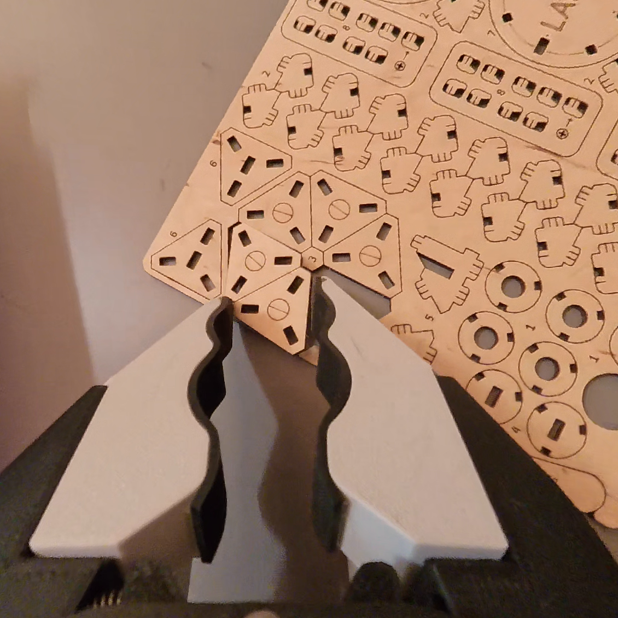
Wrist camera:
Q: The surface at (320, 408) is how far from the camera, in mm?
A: Approx. 153 mm
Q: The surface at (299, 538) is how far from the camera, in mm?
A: Approx. 146 mm
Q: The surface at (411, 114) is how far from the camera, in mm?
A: Approx. 169 mm
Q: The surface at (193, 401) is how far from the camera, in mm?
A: Approx. 87 mm
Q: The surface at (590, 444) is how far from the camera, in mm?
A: Approx. 148 mm
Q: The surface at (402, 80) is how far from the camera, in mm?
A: Approx. 172 mm
